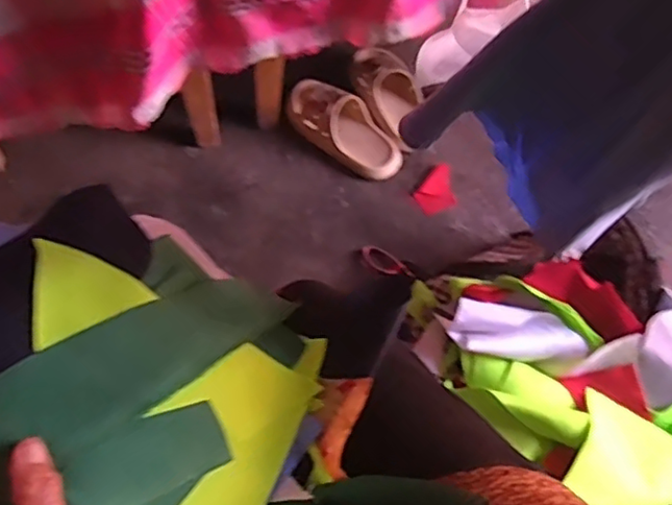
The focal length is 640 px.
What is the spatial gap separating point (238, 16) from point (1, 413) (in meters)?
0.519

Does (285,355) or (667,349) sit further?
(667,349)

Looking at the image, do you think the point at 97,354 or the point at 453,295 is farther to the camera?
the point at 453,295

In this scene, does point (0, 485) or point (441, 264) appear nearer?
point (0, 485)

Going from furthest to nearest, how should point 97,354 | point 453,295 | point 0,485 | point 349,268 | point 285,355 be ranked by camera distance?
point 349,268
point 453,295
point 285,355
point 97,354
point 0,485

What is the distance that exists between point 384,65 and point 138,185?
454mm

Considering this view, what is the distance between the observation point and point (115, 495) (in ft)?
1.106

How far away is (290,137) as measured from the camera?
1.072 m

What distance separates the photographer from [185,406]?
1.244ft

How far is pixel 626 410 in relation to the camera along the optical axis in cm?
76.0

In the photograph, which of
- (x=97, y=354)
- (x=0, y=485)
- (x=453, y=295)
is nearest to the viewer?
(x=0, y=485)

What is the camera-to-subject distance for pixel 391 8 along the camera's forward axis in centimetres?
70.5

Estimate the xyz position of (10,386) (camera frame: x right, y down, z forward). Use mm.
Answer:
(-182, 75, 351)

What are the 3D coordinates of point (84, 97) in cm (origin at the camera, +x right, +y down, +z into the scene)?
(-33.5, -20.7, 84.1)

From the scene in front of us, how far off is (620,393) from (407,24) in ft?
1.638

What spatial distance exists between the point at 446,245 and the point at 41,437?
0.727 m

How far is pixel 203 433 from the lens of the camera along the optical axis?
1.244ft

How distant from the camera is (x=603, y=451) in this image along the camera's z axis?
2.344 ft

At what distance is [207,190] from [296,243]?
17.4cm

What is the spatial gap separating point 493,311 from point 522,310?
35 mm

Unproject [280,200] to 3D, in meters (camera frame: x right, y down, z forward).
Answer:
(-0.087, -0.081, 0.999)

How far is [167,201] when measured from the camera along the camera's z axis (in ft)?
3.284

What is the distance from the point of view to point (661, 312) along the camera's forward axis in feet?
2.612
